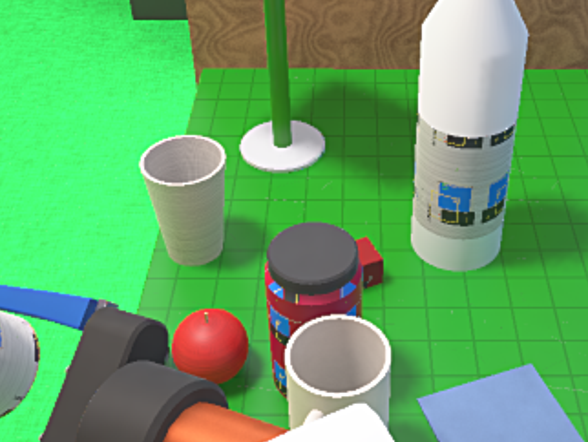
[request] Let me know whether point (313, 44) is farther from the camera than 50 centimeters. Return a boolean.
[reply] True
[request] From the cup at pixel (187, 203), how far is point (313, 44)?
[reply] About 39.0 centimeters
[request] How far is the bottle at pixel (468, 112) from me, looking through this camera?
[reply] About 71.1 centimeters
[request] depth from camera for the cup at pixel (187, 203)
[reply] About 79.0 centimeters
